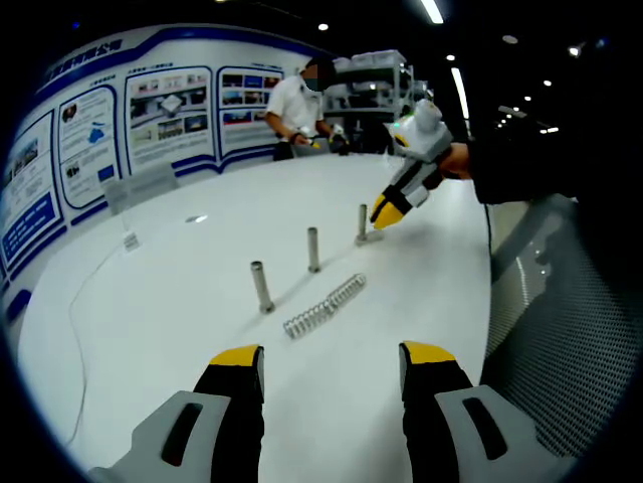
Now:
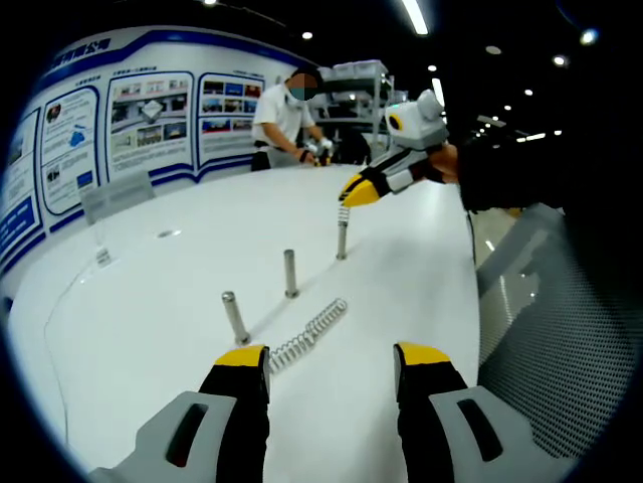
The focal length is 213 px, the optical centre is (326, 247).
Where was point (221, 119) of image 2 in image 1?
[242, 110]
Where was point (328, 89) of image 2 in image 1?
[346, 79]
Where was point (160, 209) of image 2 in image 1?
[185, 197]
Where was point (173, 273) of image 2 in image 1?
[201, 252]
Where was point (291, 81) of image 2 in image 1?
[306, 72]
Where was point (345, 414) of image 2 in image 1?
[358, 377]
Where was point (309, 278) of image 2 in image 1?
[331, 255]
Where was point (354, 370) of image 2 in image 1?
[369, 338]
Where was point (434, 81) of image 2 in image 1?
[453, 70]
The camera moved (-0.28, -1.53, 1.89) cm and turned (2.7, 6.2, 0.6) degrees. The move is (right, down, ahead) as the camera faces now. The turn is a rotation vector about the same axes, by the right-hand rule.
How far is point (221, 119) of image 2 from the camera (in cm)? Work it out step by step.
Match in image 1: (242, 110)
Lens distortion: too large to triangulate
Depth ≈ 189.5 cm
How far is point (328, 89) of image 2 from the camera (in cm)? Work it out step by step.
Match in image 1: (346, 79)
Lens distortion: too large to triangulate
Depth ≈ 246.0 cm
